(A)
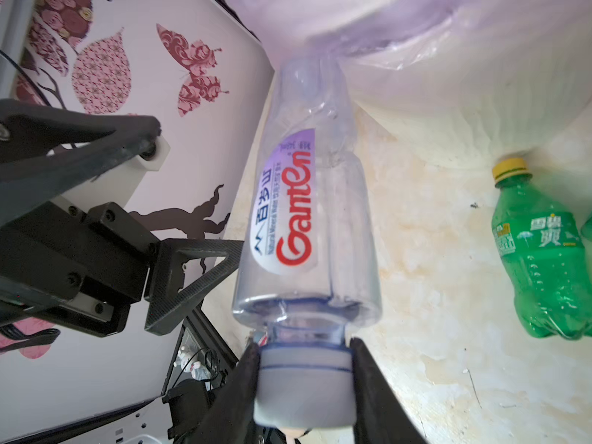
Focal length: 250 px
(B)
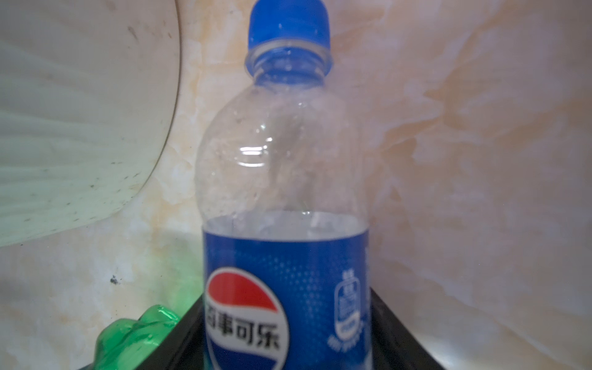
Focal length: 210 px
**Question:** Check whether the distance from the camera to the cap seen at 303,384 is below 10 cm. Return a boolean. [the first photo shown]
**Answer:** True

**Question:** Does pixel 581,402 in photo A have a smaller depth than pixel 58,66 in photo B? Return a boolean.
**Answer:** False

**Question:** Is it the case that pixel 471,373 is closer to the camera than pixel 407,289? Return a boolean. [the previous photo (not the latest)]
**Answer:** True

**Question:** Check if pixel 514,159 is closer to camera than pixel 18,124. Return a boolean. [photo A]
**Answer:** False

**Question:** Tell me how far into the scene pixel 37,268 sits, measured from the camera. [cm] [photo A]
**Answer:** 12.2 cm.

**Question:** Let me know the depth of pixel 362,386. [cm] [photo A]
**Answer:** 7.2 cm.

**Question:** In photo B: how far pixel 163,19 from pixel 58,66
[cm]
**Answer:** 6.0 cm.

